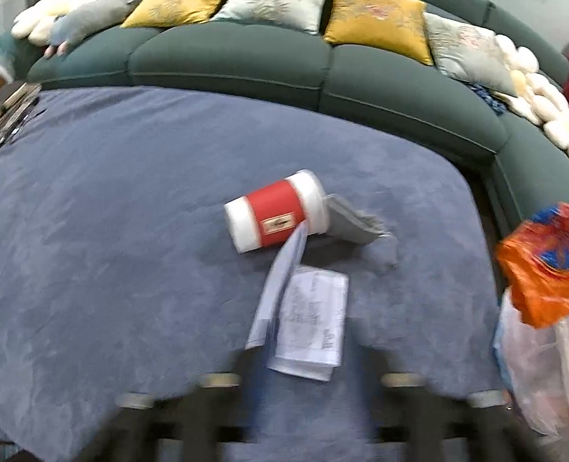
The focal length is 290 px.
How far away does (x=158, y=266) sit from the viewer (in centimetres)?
27.5

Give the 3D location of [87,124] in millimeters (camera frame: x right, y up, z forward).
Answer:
(-362, 200, 405)

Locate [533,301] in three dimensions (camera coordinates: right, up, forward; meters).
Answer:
(0.174, -0.047, 0.140)

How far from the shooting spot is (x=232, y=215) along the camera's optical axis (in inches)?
10.37

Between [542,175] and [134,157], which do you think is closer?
[134,157]

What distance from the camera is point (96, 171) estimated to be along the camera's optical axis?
341 mm

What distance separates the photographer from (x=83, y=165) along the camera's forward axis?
1.133 ft

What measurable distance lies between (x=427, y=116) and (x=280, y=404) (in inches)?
37.18

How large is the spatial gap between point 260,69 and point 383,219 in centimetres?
71.9

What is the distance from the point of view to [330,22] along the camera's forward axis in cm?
94.9

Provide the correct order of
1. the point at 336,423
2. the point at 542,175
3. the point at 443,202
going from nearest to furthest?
the point at 336,423 → the point at 443,202 → the point at 542,175

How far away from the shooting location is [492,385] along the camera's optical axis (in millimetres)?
228

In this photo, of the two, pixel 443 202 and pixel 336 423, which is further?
pixel 443 202

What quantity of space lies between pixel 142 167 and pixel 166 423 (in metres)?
0.361

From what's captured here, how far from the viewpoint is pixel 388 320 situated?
0.271 m

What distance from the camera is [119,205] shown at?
31.2cm

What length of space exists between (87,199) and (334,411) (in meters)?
0.380

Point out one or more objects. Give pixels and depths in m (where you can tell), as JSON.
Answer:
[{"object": "bin", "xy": [559, 368]}, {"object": "grey cloth", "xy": [351, 227], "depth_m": 0.276}, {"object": "folded paper sheet", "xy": [305, 317]}, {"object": "blue rug", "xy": [101, 252], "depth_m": 0.273}]
